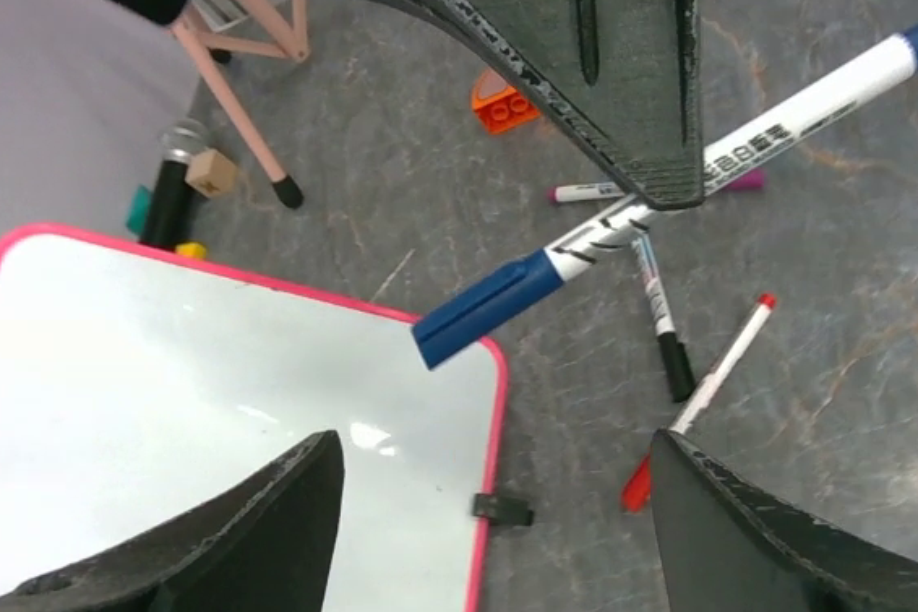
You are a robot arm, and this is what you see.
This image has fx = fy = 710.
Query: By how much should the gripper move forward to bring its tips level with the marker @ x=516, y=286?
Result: 4.2 centimeters.
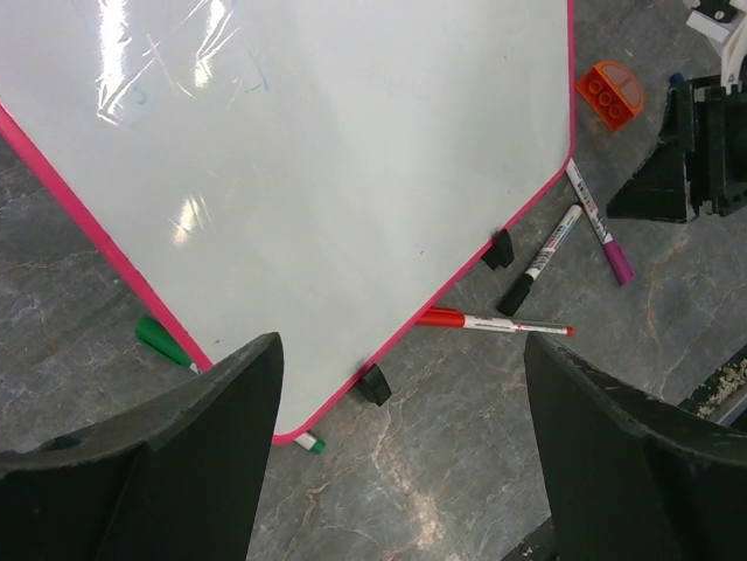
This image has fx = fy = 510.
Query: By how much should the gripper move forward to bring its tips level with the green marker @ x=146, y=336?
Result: 9.4 centimeters.
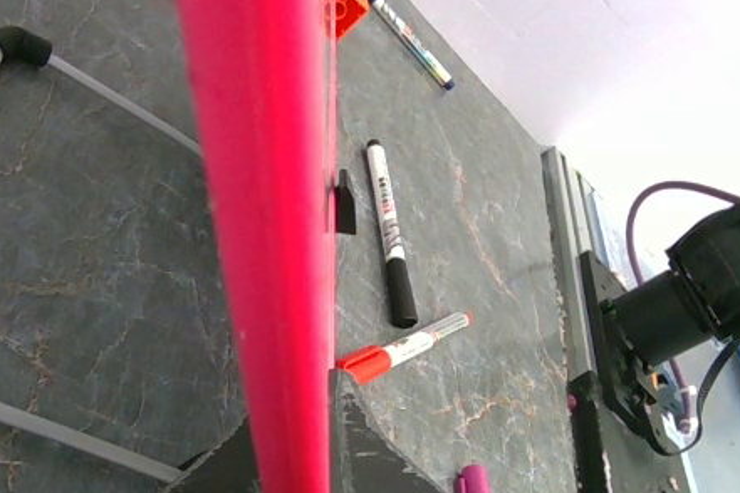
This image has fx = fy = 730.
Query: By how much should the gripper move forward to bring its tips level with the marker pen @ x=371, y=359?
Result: 10.1 centimeters.
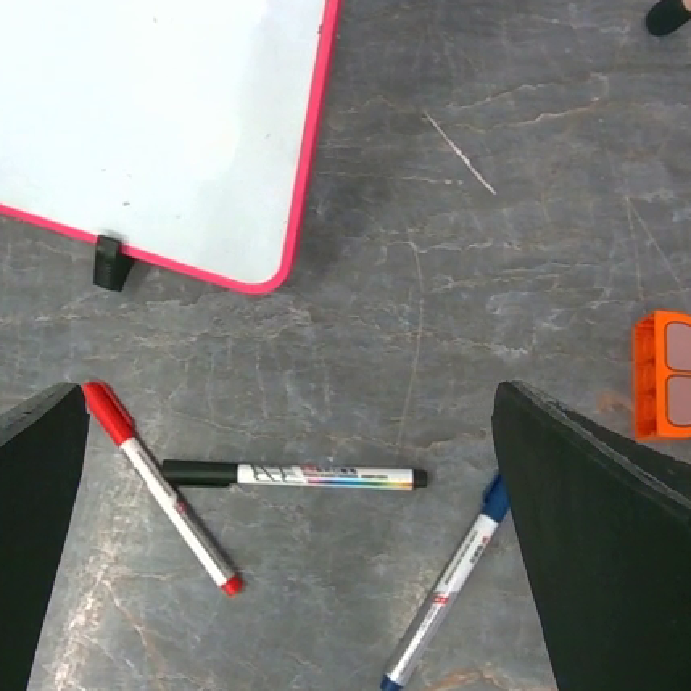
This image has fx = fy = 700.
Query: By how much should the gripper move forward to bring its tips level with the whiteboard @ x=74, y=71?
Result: 23.6 centimeters.
